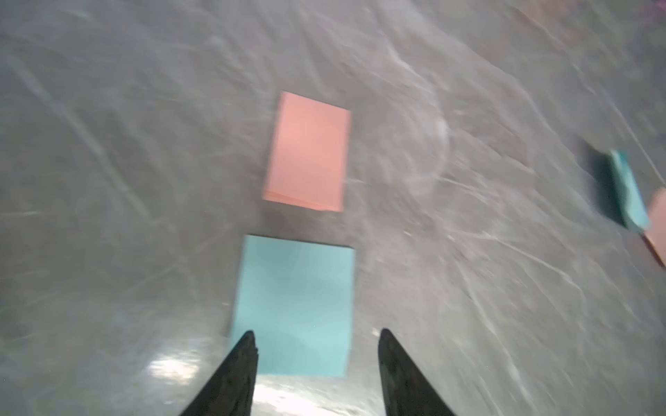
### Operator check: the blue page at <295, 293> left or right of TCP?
left

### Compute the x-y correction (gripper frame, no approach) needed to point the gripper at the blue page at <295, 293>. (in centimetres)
left: 1.8 centimetres, down: 2.8 centimetres

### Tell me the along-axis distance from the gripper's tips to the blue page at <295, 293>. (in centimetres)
5.2 centimetres

